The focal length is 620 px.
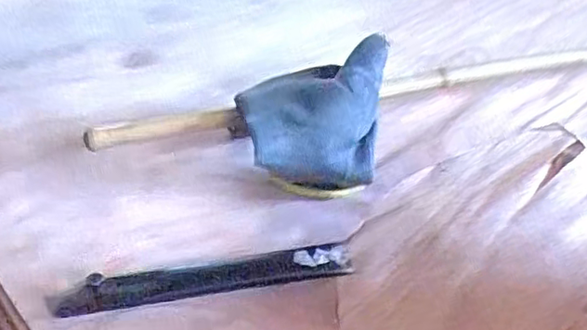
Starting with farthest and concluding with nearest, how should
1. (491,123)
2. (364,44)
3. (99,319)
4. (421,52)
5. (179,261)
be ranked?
(421,52) → (491,123) → (364,44) → (179,261) → (99,319)

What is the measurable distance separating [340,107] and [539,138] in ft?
0.498

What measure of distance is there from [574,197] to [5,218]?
0.348m

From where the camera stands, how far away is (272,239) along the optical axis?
1.247 feet

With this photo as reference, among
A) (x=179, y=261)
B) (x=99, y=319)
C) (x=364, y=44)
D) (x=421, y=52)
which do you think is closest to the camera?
(x=99, y=319)

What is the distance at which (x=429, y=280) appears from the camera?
330 mm

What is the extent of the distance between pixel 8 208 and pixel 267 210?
0.550ft

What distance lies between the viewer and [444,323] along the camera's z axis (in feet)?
1.009

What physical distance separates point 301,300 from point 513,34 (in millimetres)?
413

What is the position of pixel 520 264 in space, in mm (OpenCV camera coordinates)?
(120, 53, 330)

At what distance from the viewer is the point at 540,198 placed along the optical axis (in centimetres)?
36.9

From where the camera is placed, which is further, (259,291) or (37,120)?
(37,120)

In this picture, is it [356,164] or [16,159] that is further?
[16,159]

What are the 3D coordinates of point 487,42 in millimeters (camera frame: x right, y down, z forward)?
(196, -125, 631)

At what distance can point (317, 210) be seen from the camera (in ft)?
1.305

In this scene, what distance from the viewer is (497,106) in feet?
1.582

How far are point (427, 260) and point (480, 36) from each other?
1.206ft

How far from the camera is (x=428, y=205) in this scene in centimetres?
38.8

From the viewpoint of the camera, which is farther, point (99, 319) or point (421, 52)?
point (421, 52)

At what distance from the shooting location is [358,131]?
14.88 inches

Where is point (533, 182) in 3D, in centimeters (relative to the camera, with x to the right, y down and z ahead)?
(14.8, 1.1, 38.5)

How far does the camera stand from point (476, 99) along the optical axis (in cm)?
50.0

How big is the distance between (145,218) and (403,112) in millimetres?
224
